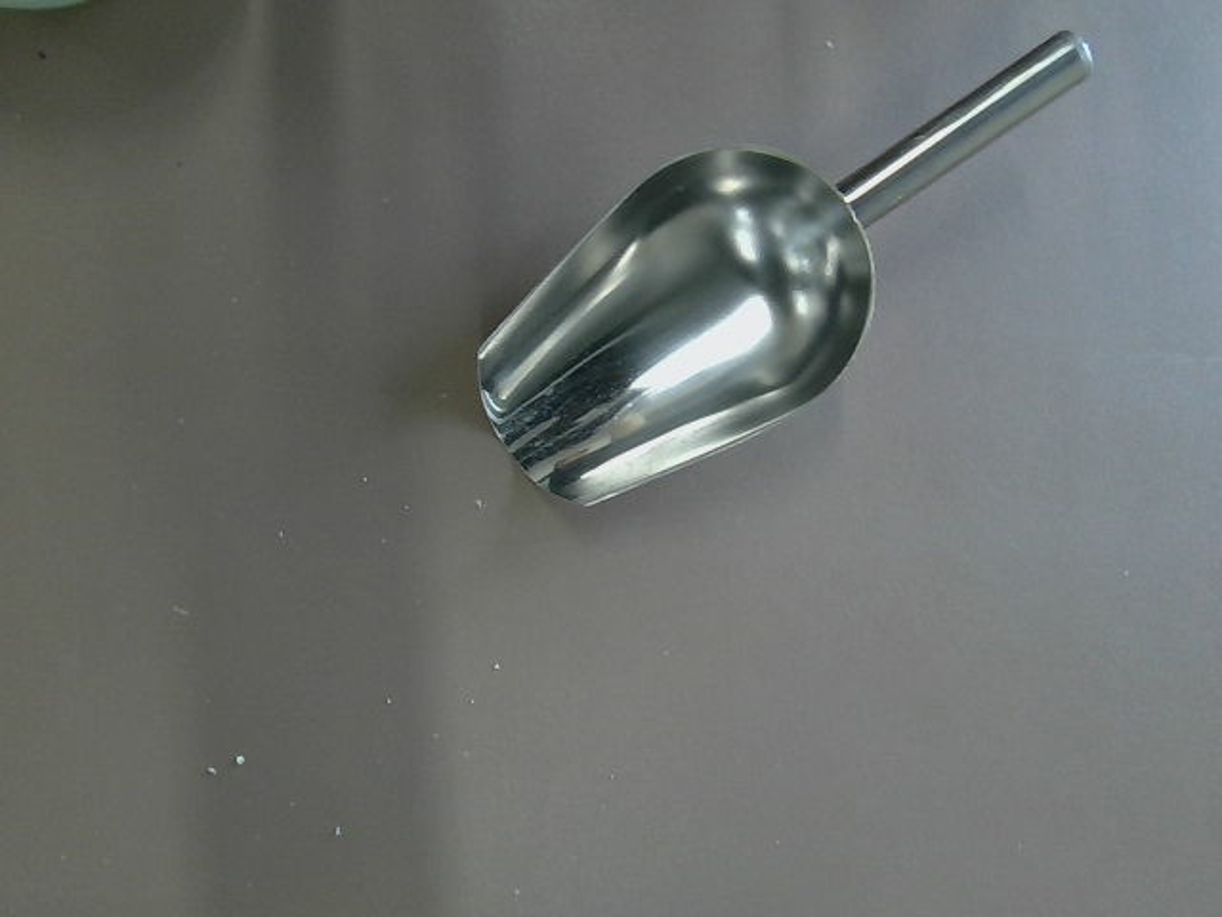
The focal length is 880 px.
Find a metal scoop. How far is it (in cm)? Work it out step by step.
Location: (707, 310)
Endpoints: (710, 151), (866, 327)
Size in pixels = √((866 − 710)² + (327 − 151)²) = 235 px
True size ≈ 8.1 cm
Distance from the camera = focal length × true size ÷ size in pixels = 880 × 8.1 ÷ 235 = 30.3 cm
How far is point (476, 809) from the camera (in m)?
0.34
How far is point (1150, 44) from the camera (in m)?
0.35
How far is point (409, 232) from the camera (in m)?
0.34
